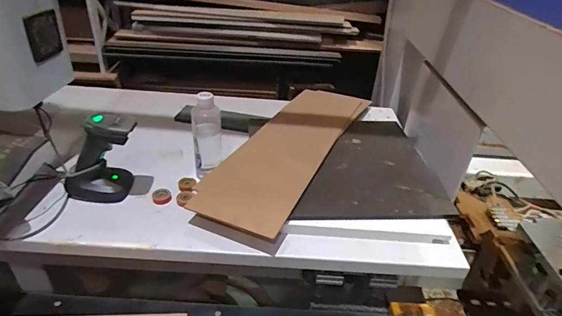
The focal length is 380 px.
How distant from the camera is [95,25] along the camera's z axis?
1.761 m

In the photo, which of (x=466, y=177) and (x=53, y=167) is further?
(x=466, y=177)

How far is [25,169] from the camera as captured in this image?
0.679 m

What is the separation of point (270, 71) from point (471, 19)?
127.8 cm

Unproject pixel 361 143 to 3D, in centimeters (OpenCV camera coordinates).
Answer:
(19.1, -3.6, 89.3)

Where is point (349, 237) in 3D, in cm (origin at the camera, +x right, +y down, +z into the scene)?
(12.7, 14.6, 69.4)

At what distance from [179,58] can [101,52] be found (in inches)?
14.88

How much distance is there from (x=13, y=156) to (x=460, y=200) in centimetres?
109.1

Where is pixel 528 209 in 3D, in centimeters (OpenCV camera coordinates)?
(68.6, 14.4, 104.0)

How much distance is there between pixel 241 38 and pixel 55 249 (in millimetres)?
1471

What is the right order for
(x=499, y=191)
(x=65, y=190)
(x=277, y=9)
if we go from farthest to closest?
(x=277, y=9), (x=499, y=191), (x=65, y=190)

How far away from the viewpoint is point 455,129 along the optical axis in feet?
2.454

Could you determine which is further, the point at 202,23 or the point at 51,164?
the point at 202,23

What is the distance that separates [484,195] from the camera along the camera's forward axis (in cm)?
110.4

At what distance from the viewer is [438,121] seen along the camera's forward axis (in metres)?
0.854

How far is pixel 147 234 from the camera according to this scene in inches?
26.98

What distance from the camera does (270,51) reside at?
74.19 inches

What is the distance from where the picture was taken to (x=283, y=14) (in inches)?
74.63

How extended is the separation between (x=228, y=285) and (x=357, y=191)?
1.017 m

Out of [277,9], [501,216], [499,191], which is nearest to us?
[501,216]

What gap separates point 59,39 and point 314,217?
0.641 m

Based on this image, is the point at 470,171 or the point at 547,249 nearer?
the point at 547,249

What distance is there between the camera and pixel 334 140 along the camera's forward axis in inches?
35.41
